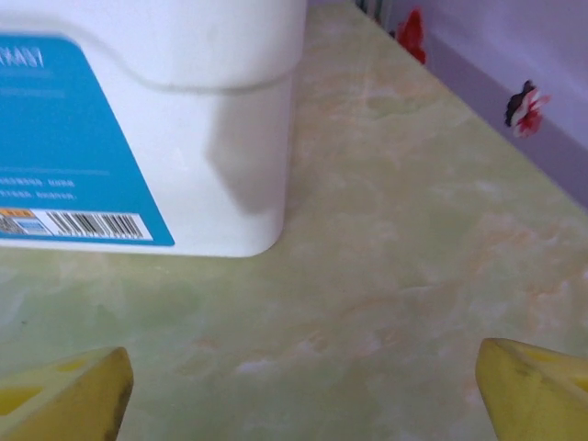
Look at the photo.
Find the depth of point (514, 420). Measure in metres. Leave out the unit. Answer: 0.079
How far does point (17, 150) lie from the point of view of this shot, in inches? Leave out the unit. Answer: 4.9
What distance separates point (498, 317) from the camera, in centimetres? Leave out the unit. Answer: 16.9
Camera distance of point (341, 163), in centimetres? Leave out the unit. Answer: 23.7
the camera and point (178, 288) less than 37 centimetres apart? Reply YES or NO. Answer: YES
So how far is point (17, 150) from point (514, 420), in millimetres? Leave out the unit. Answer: 168
